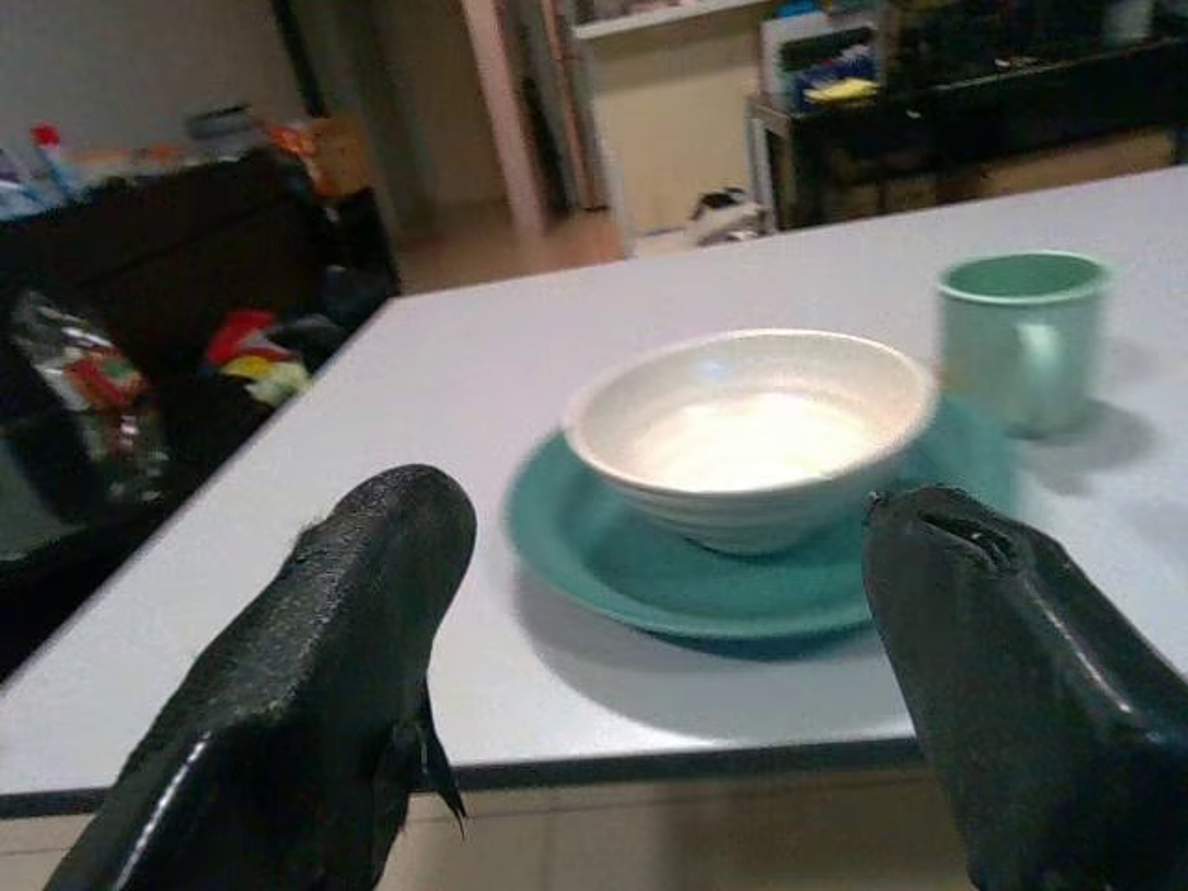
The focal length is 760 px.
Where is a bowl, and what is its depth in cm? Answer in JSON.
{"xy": [745, 437], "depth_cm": 37.7}
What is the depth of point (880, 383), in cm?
34.2
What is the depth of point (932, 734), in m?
0.08
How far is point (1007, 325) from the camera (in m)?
0.36
